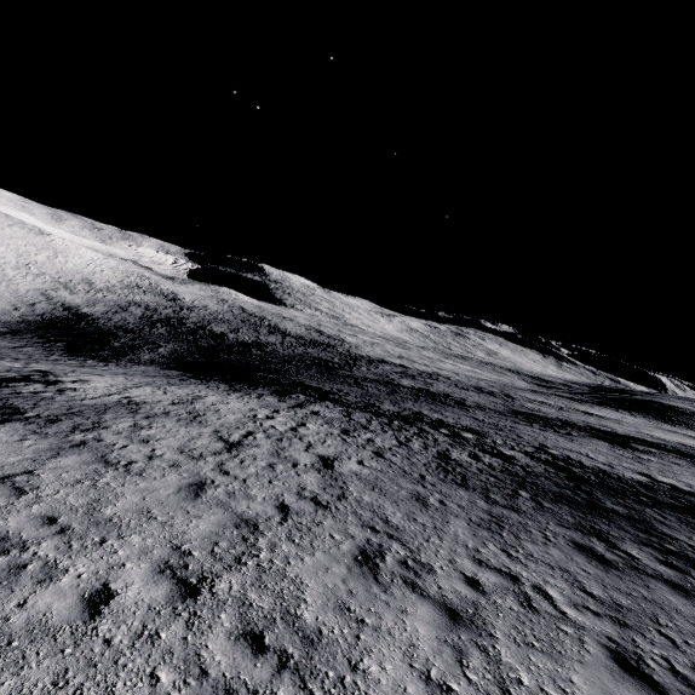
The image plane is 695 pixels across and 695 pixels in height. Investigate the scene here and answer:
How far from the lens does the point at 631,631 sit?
612 centimetres

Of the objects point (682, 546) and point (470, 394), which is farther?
point (470, 394)

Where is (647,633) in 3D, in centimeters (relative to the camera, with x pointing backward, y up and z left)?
(-613, -480, -500)

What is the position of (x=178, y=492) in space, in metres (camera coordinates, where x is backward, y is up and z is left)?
(-8.28, -3.14, 3.61)

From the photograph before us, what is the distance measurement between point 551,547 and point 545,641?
3.86 m

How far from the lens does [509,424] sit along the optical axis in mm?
28620

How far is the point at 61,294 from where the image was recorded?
7632cm

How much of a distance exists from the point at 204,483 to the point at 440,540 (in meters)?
5.54

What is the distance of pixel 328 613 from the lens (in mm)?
5284

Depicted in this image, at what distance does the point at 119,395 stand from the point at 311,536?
15056mm

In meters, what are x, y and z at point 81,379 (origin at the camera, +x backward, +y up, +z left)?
(-23.21, -2.01, 15.65)

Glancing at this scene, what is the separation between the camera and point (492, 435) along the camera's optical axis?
2322cm

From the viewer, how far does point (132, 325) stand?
70944mm

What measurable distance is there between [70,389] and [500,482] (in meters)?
19.1

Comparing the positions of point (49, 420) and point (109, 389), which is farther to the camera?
point (109, 389)

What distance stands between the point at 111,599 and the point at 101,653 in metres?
0.86

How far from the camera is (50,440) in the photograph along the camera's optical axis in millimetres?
10039

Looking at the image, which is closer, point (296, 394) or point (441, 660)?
point (441, 660)

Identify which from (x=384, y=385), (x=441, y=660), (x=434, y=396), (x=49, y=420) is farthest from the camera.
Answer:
(x=384, y=385)

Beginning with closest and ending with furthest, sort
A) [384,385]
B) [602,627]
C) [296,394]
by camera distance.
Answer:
[602,627] < [296,394] < [384,385]

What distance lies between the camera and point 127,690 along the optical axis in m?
3.64

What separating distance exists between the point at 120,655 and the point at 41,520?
3.37 m

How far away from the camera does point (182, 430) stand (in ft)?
44.2
